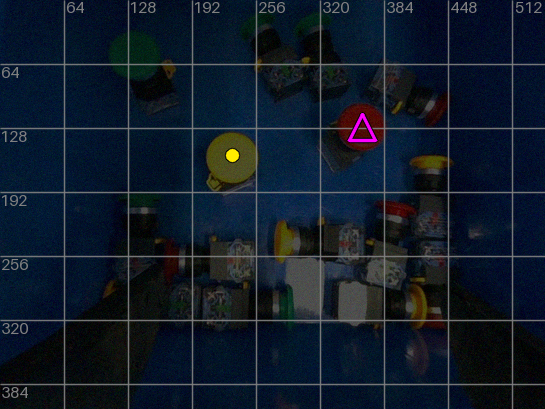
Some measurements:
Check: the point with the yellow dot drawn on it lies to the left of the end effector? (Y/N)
Y
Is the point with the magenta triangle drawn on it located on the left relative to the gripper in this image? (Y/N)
N
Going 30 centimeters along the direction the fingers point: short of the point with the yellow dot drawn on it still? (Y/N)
N
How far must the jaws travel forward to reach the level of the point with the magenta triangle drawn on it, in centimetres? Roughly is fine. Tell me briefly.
The point with the magenta triangle drawn on it is 18 centimeters ahead.
